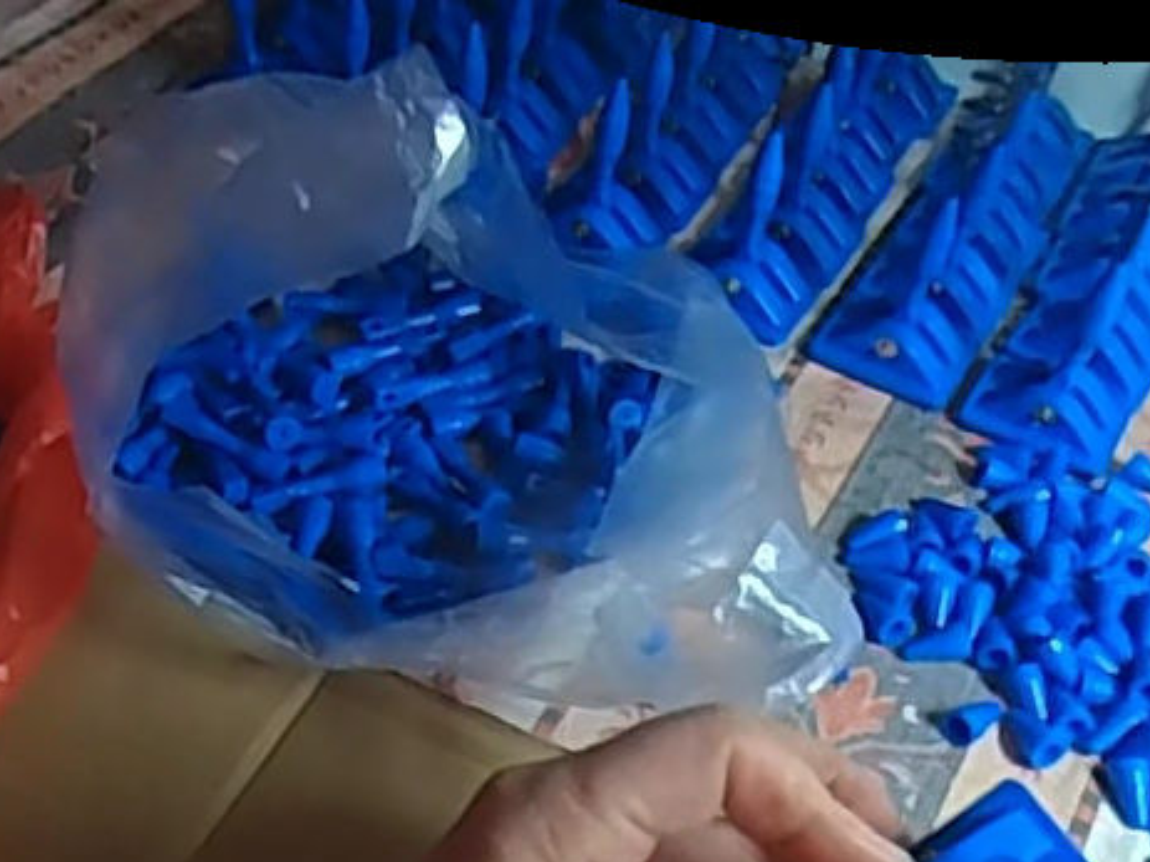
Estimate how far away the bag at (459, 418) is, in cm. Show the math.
Endpoints: (101, 139), (813, 697)
Real span ≈ 23.6 cm
Apparent span = √((813 − 101)² + (697 − 139)²) = 905 px
Focal length ≈ 1450 px
Depth = focal length × real span / apparent span = 1450 × 23.6 / 905 = 37.8 cm
